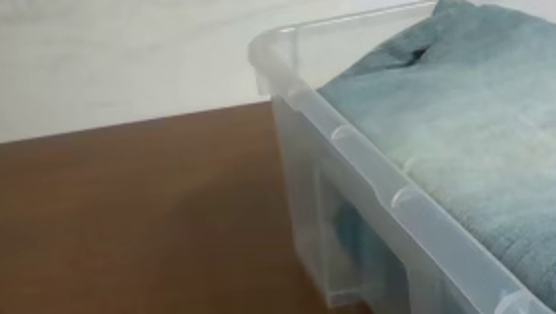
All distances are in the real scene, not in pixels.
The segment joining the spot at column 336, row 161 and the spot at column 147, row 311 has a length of 18cm.
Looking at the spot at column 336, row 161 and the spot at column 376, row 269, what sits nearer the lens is the spot at column 336, row 161.
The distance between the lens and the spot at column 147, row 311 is 37cm.
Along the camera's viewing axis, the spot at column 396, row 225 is 21cm out.
